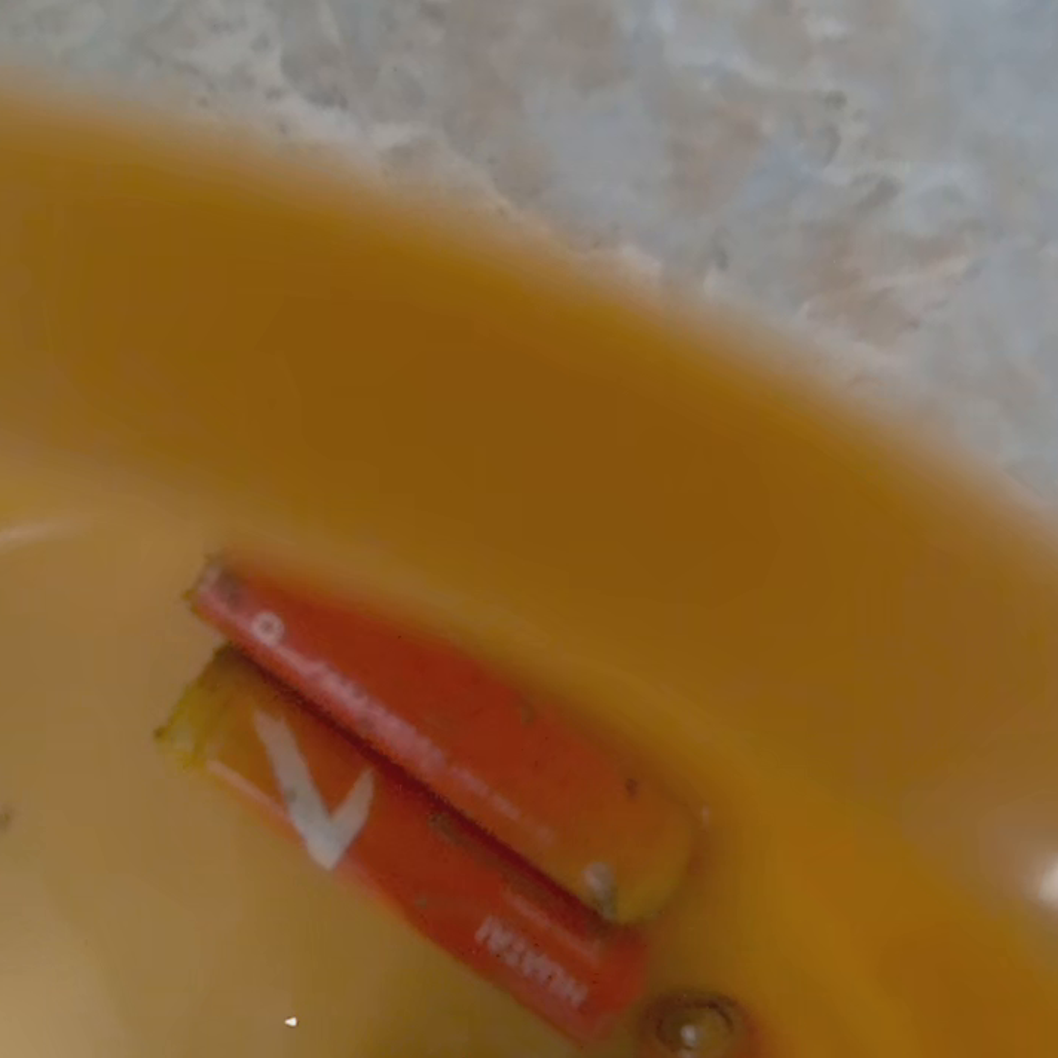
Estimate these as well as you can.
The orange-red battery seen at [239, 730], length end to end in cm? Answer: Looks like 4.3 cm.
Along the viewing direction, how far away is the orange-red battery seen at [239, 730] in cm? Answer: Estimated at 8.1 cm.
